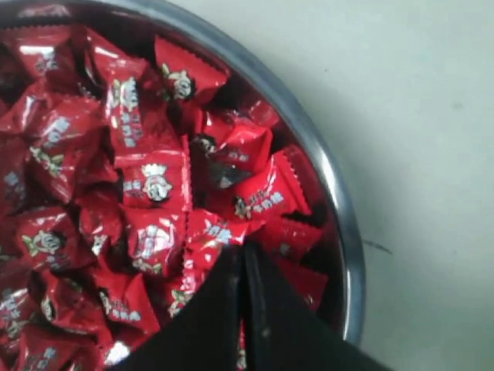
Hey, how wide's the red candy near (49,239)? Give it in centimetres. A rough figure will do.
I'd estimate 2 centimetres.
